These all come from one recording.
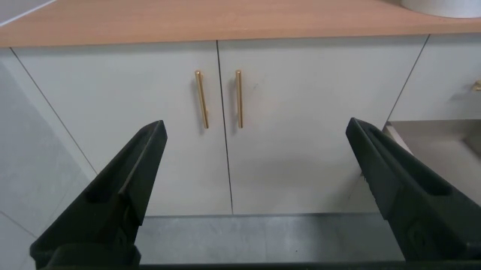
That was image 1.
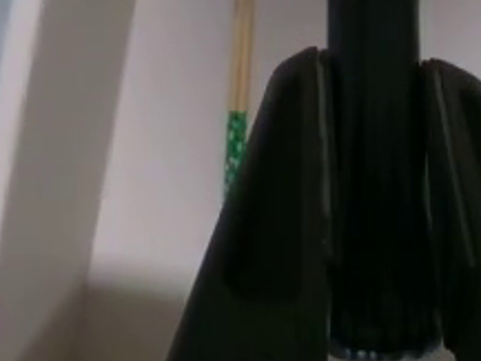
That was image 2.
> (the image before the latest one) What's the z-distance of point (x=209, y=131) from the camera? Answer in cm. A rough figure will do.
The depth of point (x=209, y=131) is 64 cm.
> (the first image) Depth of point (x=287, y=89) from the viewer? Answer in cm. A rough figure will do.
Point (x=287, y=89) appears at a camera distance of 55 cm.
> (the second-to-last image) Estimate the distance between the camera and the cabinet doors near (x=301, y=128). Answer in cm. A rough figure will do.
The distance between the camera and the cabinet doors near (x=301, y=128) comes out to 64 cm.
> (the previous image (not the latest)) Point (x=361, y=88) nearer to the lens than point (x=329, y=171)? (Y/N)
Y
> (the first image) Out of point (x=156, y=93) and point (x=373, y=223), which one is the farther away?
Of point (x=156, y=93) and point (x=373, y=223), the one farther from the camera is point (x=373, y=223).
